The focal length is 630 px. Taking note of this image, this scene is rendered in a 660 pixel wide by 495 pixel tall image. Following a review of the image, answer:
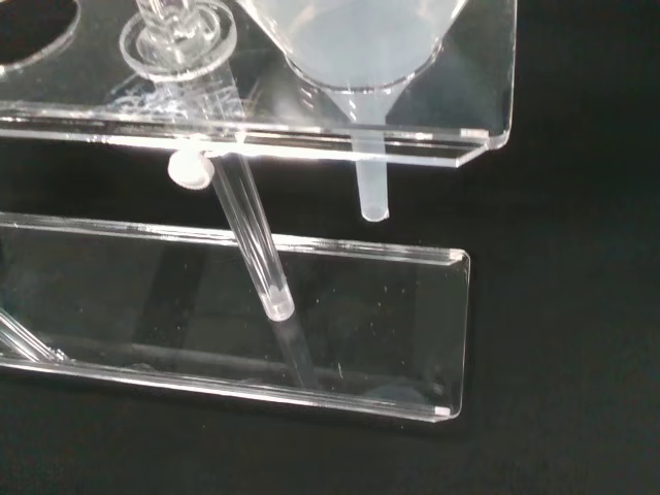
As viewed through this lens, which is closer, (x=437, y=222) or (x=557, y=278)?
(x=557, y=278)

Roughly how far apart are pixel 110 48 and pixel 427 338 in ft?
0.67

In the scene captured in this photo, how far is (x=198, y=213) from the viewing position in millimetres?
381

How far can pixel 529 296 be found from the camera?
330 mm

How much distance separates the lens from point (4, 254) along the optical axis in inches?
14.79

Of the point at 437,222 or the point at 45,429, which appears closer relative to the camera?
the point at 45,429

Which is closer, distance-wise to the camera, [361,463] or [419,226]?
[361,463]

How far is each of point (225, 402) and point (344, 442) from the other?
63mm

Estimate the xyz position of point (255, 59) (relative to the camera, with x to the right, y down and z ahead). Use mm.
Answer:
(-22, -53, 177)

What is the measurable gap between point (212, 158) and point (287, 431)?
14.6cm

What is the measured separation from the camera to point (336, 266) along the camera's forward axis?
0.35 meters

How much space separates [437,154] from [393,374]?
6.91 inches

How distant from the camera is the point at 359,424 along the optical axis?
300mm

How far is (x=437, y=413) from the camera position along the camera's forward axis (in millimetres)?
299

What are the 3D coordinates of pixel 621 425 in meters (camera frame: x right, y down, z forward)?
(0.131, 0.081, 0.290)

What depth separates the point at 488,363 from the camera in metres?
0.31

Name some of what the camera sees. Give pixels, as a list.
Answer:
- transparent funnel stand [258, 308]

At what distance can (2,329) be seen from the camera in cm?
34.7
